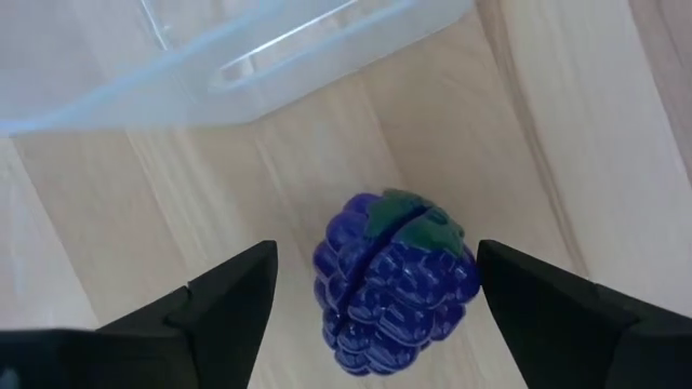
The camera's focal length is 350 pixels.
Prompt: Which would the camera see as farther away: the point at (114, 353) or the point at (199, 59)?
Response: point at (199, 59)

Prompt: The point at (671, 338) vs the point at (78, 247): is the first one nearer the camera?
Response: Yes.

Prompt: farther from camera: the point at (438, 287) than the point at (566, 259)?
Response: No.

